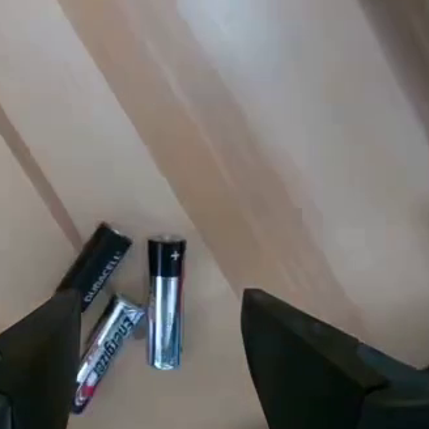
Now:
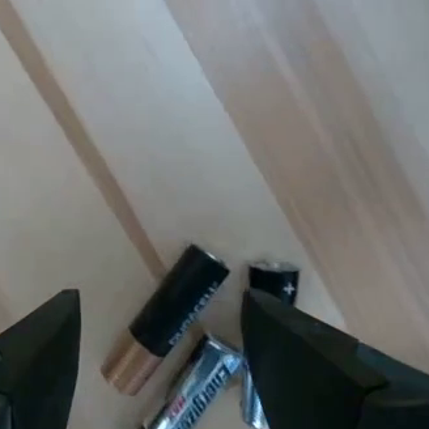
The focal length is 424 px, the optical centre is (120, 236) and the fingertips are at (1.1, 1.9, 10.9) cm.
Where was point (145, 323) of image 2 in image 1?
[69, 287]
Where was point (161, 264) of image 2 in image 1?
[79, 237]
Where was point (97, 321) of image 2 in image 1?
[29, 285]
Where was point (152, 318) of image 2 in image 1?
[74, 282]
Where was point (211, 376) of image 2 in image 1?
[117, 325]
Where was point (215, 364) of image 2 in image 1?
[120, 316]
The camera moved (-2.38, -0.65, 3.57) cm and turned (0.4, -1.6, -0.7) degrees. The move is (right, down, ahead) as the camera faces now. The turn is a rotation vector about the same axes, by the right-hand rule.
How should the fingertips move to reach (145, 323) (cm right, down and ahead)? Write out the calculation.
Same point in image 1: (69, 287)
Lens distortion: small
Without the rotation = (69, 287) rotated by (-0.4, 1.6, 0.7) degrees = (80, 289)
Shift in x = 80 - 145 = -65 px
Pixels from centre = 80 - 120 = -40 px
Depth = (focal length × move right - pixels from centre × move ahead) / shift = (424 × (-2.38) - (-40) × 3.57) / (-65) = (-1009.12 - (-142.8)) / (-65) = -866.32 / (-65) = 13.3 cm
Right of the camera = (x - centre x) × depth / focal length = (145 - 120) × 13.3 / 424 = 0.8 cm
Down from the camera = (y - centre y) × depth / focal length = (323 - 236) × 13.3 / 424 = 2.7 cm
From the fingertips = (right, down, depth) - fingertips = (0.8, 2.7, 13.3) - (1.1, 1.9, 10.9) = (-0.3, 0.8, 2.4) cm
Between the fingers? no
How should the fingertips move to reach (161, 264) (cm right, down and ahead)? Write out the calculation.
Same point in image 1: (79, 237)
Lens distortion: small
Without the rotation = (79, 237) rotated by (-0.4, 1.6, 0.7) degrees = (91, 240)
Shift in x = 91 - 161 = -70 px
Pixels from centre = 91 - 120 = -29 px
Depth = (focal length × move right - pixels from centre × move ahead) / shift = (424 × (-2.38) - (-29) × 3.57) / (-70) = (-1009.12 - (-103.53)) / (-70) = -905.59 / (-70) = 12.9 cm
Right of the camera = (x - centre x) × depth / focal length = (161 - 120) × 12.9 / 424 = 1.2 cm
Down from the camera = (y - centre y) × depth / focal length = (264 - 236) × 12.9 / 424 = 0.9 cm
From the fingertips = (right, down, depth) - fingertips = (1.2, 0.9, 12.9) - (1.1, 1.9, 10.9) = (0.1, -1.0, 2.0) cm
Between the fingers? no
